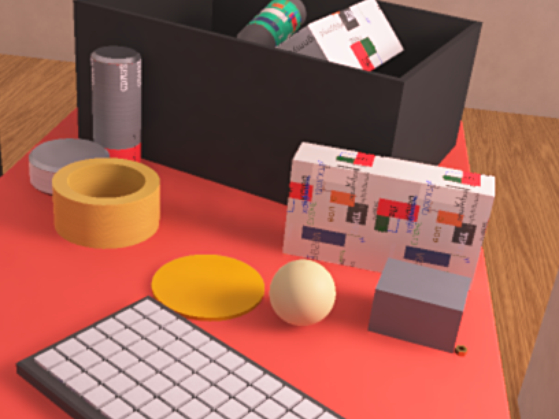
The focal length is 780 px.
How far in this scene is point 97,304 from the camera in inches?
26.56

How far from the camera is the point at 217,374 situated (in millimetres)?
583

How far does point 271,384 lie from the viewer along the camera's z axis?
1.899 feet

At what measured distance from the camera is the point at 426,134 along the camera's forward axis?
894 millimetres

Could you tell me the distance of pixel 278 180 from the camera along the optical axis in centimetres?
85.8

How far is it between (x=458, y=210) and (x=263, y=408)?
274 mm

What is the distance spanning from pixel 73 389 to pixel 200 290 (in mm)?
171

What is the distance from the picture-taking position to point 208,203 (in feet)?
2.805

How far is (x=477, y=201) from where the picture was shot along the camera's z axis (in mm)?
703

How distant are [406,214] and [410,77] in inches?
5.45

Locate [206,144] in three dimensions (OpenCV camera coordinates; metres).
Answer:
(-0.083, -0.074, 0.886)

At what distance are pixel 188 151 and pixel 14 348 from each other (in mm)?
352

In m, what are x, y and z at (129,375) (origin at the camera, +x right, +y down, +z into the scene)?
(-0.111, 0.123, 0.575)

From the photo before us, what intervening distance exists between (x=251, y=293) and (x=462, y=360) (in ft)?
0.635

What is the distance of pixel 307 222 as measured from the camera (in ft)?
2.472

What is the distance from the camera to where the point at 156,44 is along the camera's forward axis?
0.864 meters

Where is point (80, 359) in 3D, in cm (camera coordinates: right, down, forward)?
(-14.9, 11.2, 58.4)
